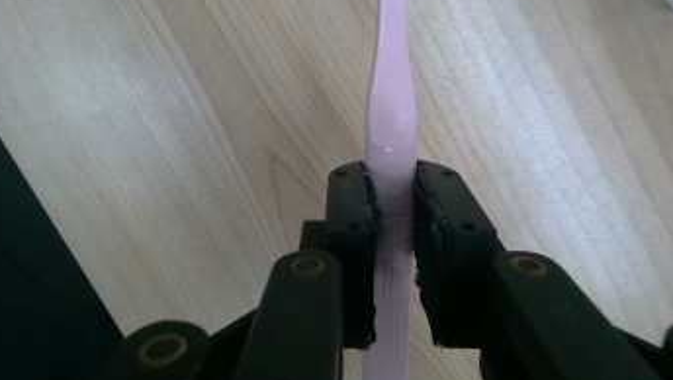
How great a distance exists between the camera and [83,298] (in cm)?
19.5

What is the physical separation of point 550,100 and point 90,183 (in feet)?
0.62

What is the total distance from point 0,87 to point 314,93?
13.3cm

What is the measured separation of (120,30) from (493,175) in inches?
6.29

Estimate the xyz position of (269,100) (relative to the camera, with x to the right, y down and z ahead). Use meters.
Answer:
(-0.027, -0.035, 0.169)

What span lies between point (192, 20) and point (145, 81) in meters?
0.03

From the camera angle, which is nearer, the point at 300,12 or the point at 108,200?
the point at 300,12

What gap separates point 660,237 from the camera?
161 mm

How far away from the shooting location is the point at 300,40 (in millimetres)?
163

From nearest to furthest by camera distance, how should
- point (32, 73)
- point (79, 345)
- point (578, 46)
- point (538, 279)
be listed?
point (538, 279), point (578, 46), point (32, 73), point (79, 345)

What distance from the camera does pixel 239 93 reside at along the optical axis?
0.557 feet

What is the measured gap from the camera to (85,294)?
194mm

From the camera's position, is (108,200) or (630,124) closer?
(630,124)

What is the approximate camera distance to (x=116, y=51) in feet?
0.57

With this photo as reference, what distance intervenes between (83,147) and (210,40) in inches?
2.82

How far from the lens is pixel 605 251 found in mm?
164

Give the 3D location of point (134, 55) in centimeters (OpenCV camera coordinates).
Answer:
(-8.2, -5.4, 17.2)

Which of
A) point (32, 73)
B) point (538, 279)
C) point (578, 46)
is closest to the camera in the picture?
point (538, 279)

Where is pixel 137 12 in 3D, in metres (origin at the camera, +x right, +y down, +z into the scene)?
(-0.079, -0.071, 0.169)

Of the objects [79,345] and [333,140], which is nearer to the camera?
[333,140]

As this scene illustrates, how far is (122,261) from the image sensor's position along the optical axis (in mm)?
189

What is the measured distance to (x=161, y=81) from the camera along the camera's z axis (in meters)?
0.17

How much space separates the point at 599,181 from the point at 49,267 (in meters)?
0.23
